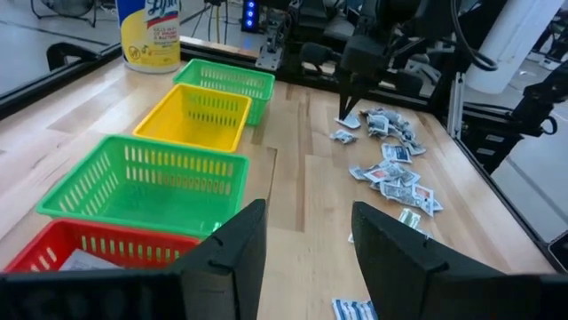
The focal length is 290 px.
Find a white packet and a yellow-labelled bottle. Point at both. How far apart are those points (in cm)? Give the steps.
White packet: at (84, 260), depth ≈ 21.8 cm
Yellow-labelled bottle: at (149, 34), depth ≈ 52.1 cm
Offset in the image plane ≈ 32.4 cm
Depth offset = 52.1 - 21.8 = 30.3 cm
Straight-line distance = √(offset in the image plane² + depth offset²) = √(32.4² + 30.3²) = 44.4 cm
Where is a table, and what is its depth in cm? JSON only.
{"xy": [302, 178], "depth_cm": 39.8}
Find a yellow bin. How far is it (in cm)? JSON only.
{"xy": [192, 116], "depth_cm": 44.8}
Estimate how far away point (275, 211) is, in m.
0.34
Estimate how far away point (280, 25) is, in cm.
62.2
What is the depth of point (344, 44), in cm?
91.2
